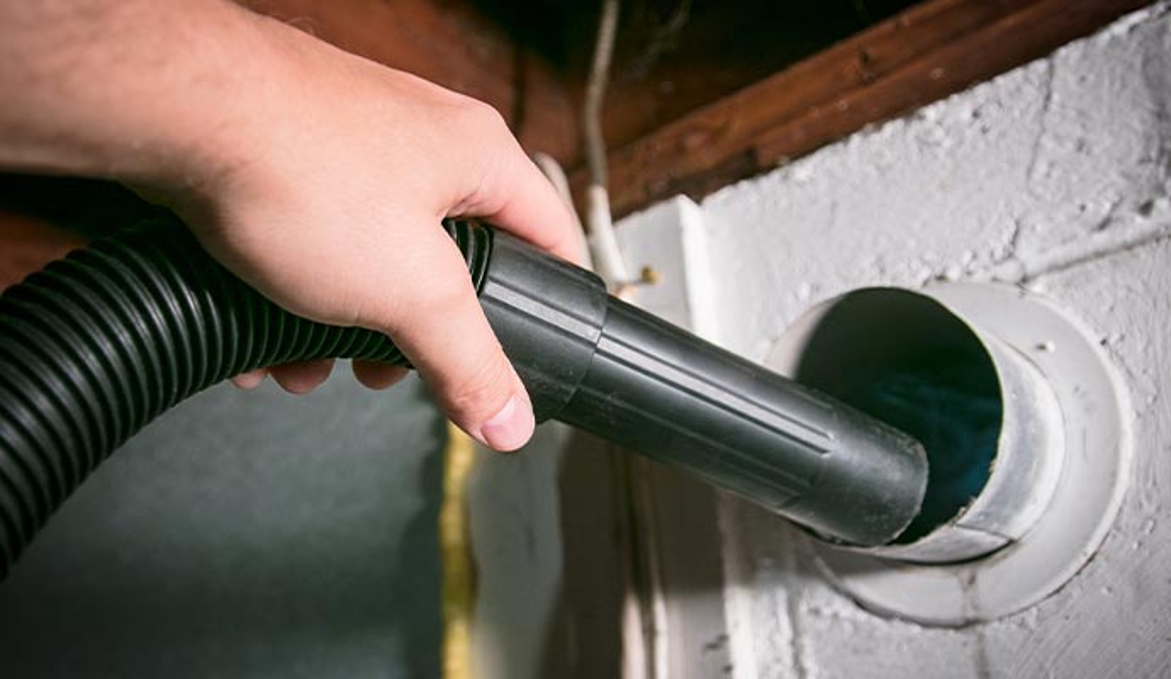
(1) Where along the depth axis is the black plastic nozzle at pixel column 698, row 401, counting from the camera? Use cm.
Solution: About 37.9 cm from the camera.
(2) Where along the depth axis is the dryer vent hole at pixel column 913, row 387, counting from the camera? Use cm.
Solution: About 50.9 cm from the camera.
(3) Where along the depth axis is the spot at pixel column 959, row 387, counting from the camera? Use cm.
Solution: About 50.9 cm from the camera.
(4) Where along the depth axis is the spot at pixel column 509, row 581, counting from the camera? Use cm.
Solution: About 57.6 cm from the camera.
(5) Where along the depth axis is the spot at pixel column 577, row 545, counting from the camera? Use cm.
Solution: About 54.2 cm from the camera.
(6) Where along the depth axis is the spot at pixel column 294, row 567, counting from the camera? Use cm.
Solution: About 58.9 cm from the camera.
